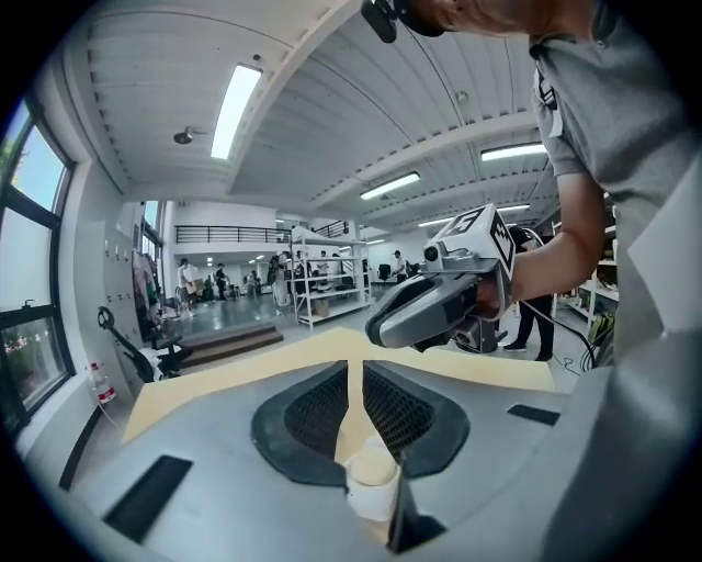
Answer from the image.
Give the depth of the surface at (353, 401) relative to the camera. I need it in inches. Approximately 16.0 in
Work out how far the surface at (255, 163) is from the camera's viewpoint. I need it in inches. Approximately 76.2 in
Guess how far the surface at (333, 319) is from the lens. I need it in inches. Approximately 142.1 in
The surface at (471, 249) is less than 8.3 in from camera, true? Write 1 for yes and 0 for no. 1
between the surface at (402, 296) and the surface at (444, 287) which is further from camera The surface at (402, 296)
